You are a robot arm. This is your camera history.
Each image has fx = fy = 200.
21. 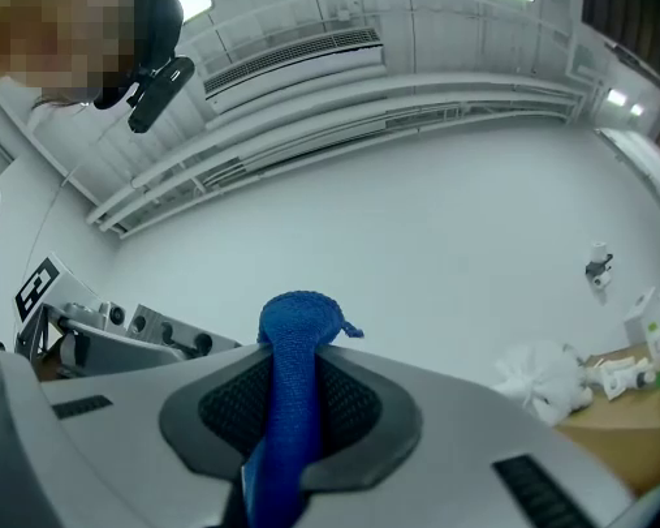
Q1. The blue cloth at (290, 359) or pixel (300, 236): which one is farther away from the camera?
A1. pixel (300, 236)

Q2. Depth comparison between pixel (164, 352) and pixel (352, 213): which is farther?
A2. pixel (352, 213)

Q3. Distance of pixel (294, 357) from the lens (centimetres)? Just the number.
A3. 9.7

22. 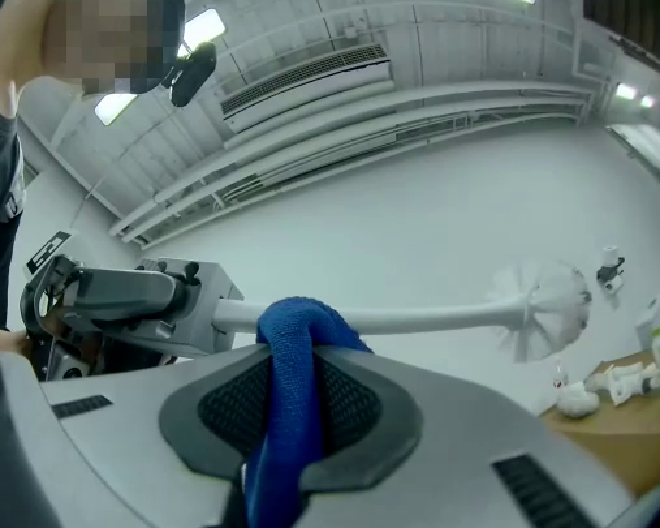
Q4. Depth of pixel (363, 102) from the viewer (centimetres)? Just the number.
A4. 114.3

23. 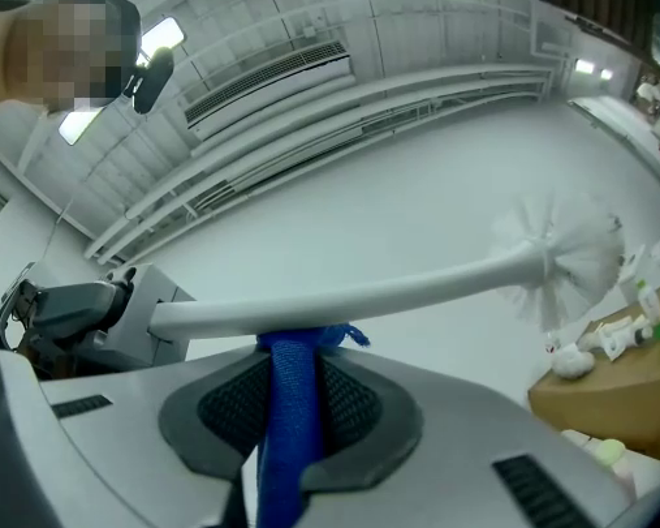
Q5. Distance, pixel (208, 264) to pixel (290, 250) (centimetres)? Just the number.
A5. 71.2

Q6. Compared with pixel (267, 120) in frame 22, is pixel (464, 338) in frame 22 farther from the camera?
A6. no

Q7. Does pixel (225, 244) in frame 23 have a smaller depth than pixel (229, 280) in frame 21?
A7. no

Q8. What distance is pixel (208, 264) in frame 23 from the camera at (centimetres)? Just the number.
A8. 136.4

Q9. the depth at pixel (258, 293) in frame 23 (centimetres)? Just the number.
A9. 114.9

